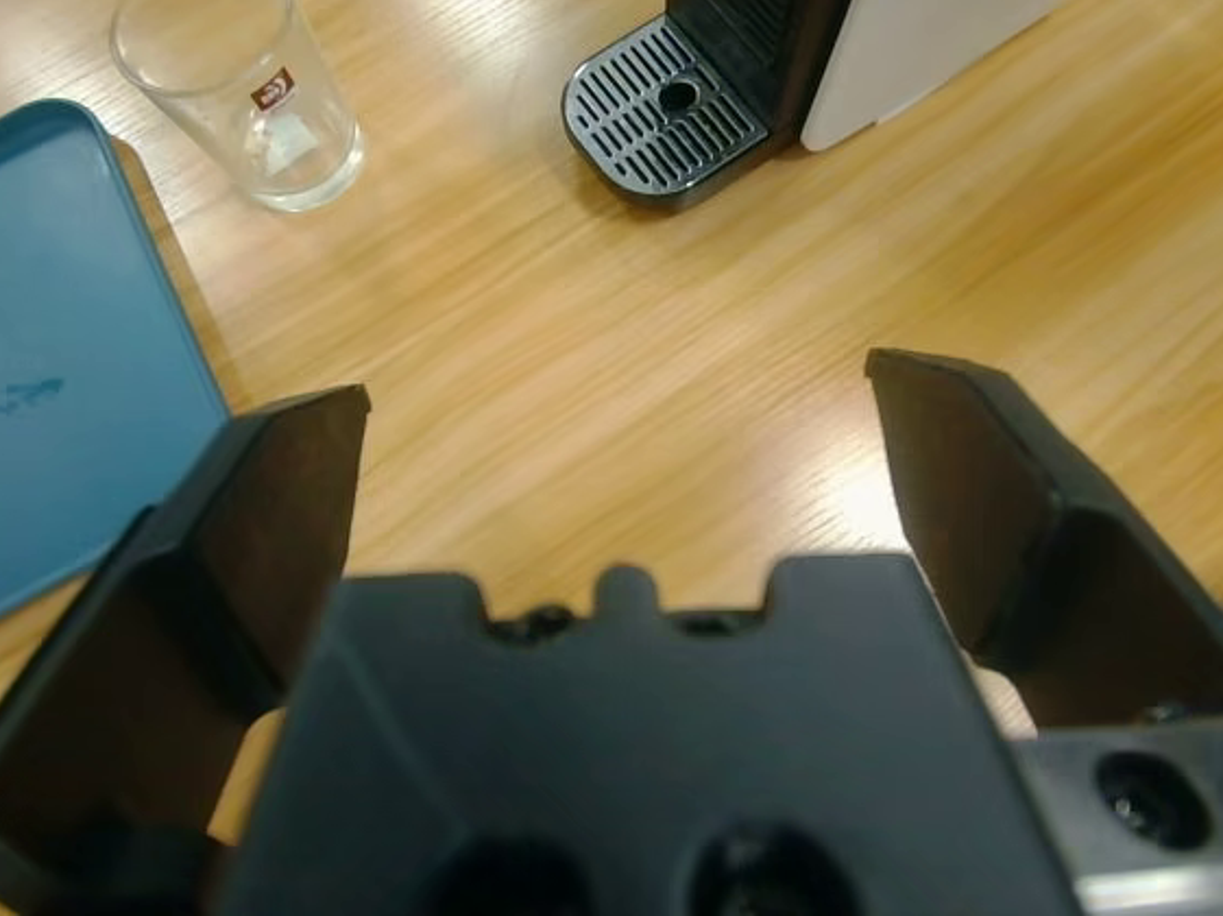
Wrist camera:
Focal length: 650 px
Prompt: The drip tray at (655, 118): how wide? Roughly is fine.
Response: 85 millimeters

